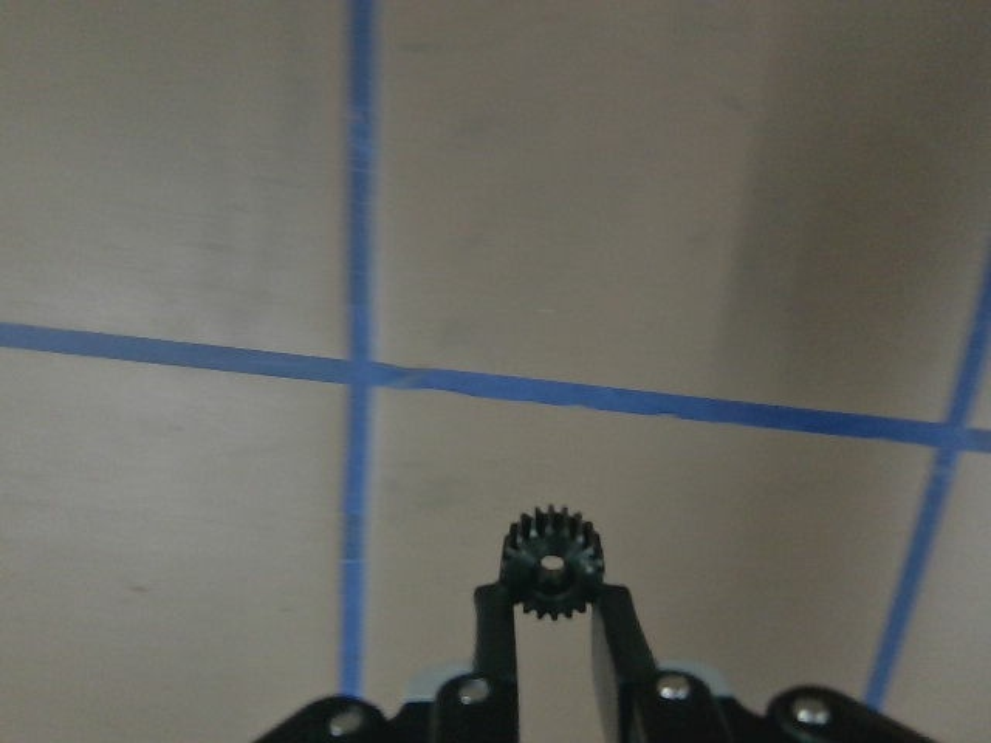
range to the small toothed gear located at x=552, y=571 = 16 cm
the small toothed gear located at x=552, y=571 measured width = 2 cm
